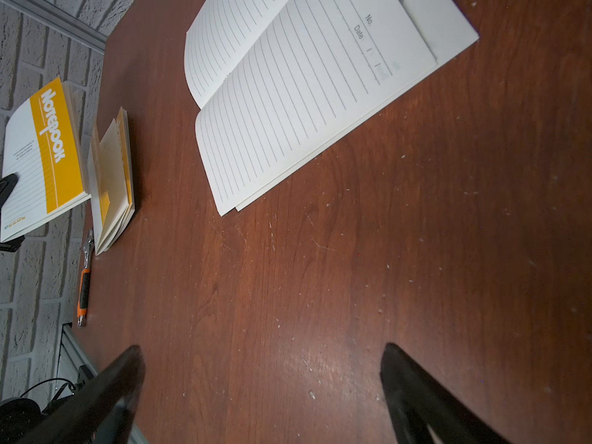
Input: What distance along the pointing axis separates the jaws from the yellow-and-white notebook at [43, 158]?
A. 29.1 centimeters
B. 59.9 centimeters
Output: A.
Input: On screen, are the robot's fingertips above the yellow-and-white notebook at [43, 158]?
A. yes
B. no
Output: B.
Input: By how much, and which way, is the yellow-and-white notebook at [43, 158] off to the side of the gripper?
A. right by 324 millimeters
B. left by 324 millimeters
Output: B.
